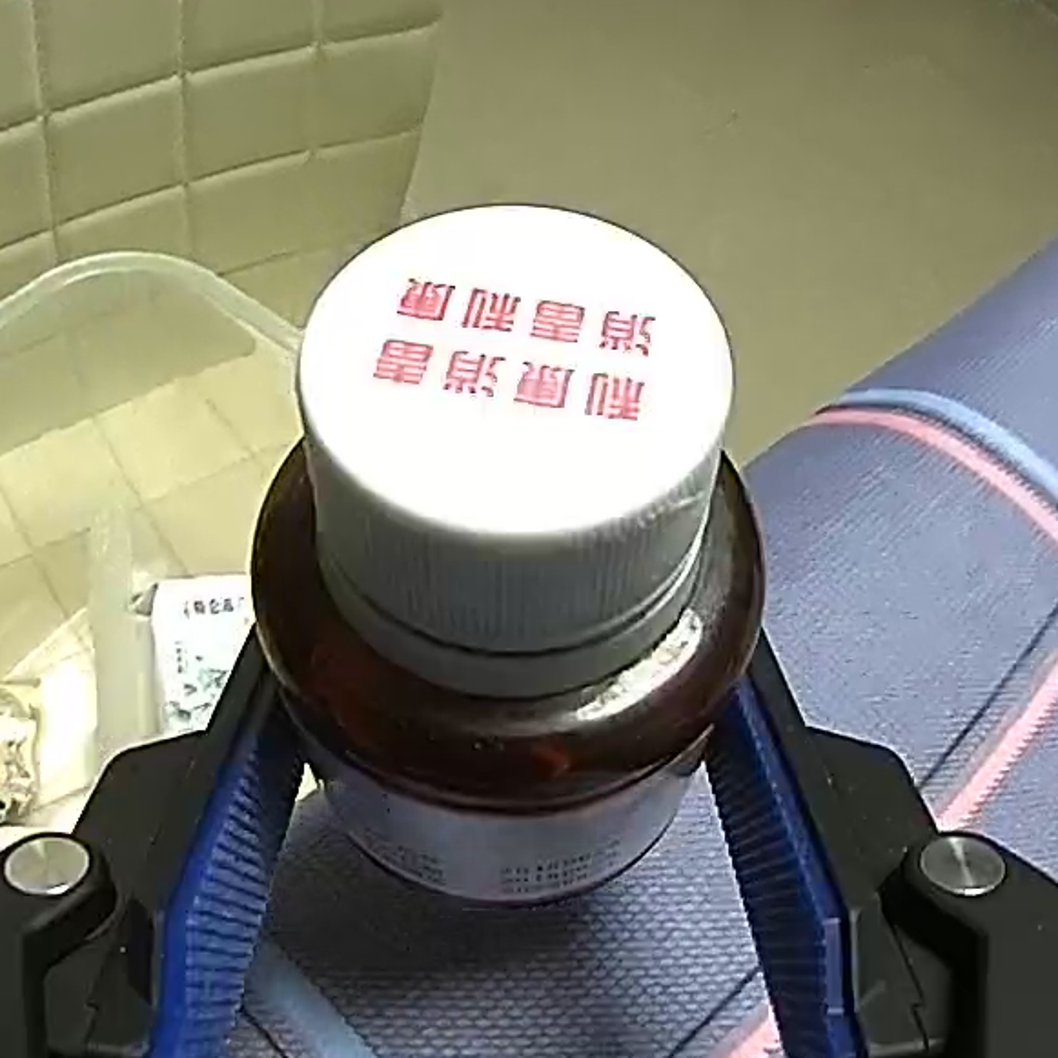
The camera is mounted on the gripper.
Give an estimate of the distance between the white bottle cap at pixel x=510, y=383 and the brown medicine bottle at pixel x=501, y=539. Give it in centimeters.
Around 1.1 cm.

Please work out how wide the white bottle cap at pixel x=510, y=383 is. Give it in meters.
It measures about 0.026 m.

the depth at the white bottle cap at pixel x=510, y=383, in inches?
Close to 2.9 in.

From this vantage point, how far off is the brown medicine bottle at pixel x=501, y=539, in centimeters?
Approximately 6.7 cm.

